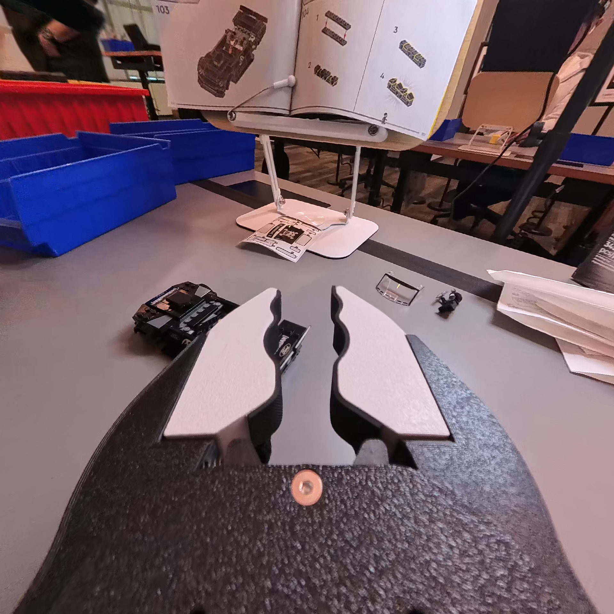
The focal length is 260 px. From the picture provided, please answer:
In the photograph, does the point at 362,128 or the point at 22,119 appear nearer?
the point at 362,128

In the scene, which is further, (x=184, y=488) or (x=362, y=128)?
(x=362, y=128)

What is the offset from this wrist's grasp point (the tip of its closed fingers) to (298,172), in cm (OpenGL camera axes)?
(-10.8, 178.5, -328.2)

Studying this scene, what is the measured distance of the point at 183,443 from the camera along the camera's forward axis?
0.200 ft

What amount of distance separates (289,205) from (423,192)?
303.8 centimetres

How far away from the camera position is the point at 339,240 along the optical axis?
1.385 ft

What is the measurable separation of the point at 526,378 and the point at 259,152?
185.62 inches

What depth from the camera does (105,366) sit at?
8.82 inches

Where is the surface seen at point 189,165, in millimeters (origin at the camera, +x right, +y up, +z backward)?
(-275, 331, -601)

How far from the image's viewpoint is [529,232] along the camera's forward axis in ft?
7.430

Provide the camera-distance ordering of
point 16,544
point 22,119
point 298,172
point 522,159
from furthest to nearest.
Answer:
1. point 298,172
2. point 522,159
3. point 22,119
4. point 16,544

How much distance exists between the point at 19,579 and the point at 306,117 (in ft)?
1.475

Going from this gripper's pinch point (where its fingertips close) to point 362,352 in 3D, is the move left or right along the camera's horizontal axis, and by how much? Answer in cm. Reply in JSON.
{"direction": "right", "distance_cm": 1.9}

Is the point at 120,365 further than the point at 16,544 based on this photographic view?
Yes

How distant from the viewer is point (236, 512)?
0.152 ft

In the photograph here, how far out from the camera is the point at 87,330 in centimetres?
25.3

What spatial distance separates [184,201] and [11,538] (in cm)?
52.4

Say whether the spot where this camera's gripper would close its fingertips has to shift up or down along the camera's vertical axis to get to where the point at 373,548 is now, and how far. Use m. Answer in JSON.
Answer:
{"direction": "down", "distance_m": 0.048}

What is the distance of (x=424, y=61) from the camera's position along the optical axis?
0.884 feet

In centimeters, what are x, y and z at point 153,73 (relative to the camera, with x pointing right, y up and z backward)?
(-251.0, 383.0, -421.8)

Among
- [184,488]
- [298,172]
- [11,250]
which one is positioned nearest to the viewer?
[184,488]

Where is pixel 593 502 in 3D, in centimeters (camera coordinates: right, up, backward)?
(18.3, -12.5, -16.5)

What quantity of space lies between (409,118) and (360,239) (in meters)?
0.176

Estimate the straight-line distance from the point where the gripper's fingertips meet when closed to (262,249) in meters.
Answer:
0.272

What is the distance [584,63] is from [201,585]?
2.432 metres

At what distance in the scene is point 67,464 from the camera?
0.166 metres

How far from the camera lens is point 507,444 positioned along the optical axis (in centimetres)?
6.0
